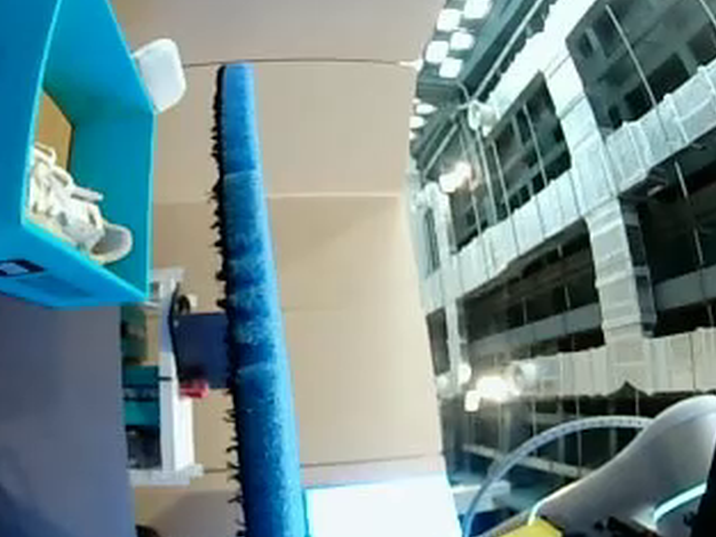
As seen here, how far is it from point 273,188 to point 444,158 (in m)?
6.303

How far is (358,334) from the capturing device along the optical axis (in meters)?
2.494

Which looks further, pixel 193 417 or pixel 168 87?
pixel 193 417

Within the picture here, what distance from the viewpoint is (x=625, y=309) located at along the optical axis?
5169 millimetres

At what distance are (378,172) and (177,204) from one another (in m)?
1.172

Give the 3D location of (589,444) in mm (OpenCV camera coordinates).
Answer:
(3272, 2243, 5835)

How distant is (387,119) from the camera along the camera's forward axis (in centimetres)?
262.9

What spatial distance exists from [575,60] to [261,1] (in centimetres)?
509.9

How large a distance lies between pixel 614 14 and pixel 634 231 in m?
2.750

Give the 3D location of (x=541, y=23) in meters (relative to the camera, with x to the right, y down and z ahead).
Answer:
(2.695, -3.633, 6.036)

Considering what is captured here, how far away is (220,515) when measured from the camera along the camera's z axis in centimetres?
195.7

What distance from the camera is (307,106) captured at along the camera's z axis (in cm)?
251.0

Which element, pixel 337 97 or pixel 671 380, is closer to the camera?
pixel 337 97

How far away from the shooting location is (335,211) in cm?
281.2

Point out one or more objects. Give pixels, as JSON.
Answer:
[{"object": "insole", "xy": [257, 378]}]

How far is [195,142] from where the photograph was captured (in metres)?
2.504

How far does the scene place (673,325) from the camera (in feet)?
16.371

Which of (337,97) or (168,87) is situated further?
(337,97)
